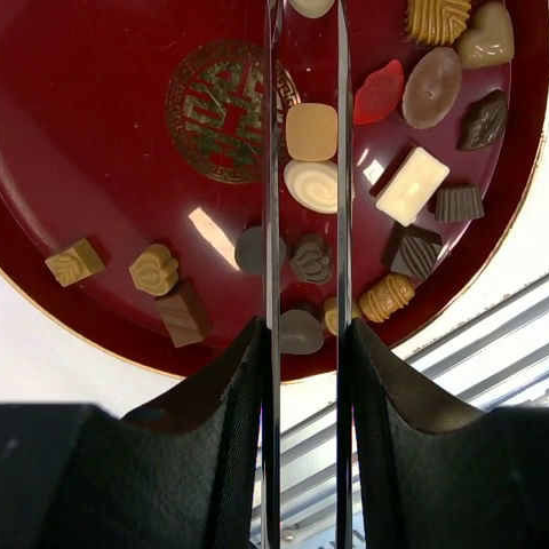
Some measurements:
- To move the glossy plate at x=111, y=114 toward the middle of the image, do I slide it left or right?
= right
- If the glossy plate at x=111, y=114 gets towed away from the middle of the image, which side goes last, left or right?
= right
